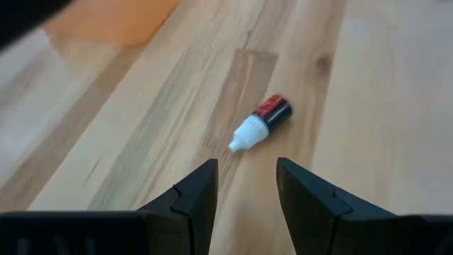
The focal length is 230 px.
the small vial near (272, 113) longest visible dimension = 5 centimetres.
